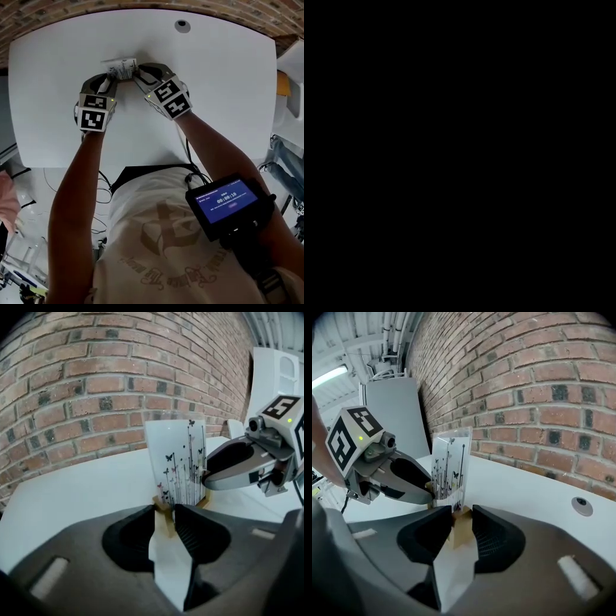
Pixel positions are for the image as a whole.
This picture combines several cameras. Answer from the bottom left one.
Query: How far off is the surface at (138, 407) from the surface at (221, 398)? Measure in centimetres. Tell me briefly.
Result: That's roughly 57.3 centimetres.
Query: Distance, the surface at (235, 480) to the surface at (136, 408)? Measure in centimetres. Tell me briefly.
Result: My estimate is 32.4 centimetres.
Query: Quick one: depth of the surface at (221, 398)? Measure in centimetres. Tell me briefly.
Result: Roughly 41.0 centimetres from the viewpoint.
